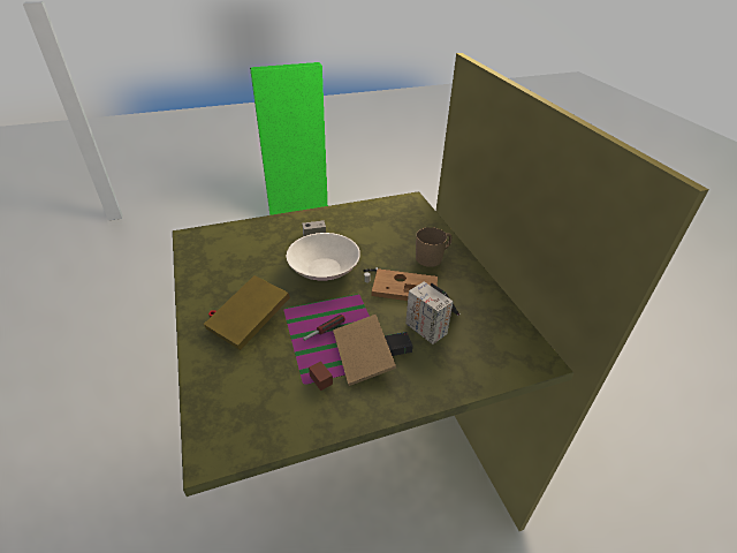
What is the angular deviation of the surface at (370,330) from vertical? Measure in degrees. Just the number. 75
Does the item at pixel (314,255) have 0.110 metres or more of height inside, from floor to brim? No
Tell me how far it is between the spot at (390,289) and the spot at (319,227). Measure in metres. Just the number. 0.344
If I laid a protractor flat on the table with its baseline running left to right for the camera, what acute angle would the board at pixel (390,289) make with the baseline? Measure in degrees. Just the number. 10
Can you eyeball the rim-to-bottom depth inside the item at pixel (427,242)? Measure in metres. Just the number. 0.076
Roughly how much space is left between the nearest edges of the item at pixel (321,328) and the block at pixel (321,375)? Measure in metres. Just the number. 0.093
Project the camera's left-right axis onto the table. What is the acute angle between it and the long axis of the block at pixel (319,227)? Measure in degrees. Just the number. 14
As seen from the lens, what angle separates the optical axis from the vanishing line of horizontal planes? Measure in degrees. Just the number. 40
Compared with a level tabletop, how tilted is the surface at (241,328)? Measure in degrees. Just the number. 11
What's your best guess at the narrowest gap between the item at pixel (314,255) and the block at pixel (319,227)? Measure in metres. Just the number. 0.060
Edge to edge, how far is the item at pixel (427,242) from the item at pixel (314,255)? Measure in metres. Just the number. 0.171
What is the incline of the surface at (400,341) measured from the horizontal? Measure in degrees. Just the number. 1
